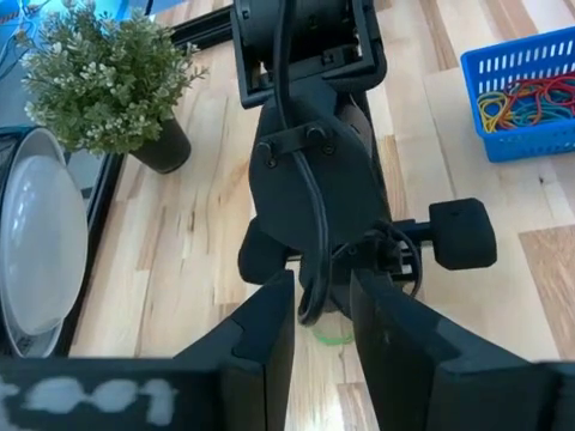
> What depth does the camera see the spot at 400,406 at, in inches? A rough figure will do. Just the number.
3
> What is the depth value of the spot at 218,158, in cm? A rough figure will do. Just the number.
53
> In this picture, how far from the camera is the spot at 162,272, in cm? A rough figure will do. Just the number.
46
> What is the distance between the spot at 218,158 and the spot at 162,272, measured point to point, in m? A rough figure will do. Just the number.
0.17
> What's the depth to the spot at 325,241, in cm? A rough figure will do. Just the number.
19
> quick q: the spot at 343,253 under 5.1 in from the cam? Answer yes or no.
No.
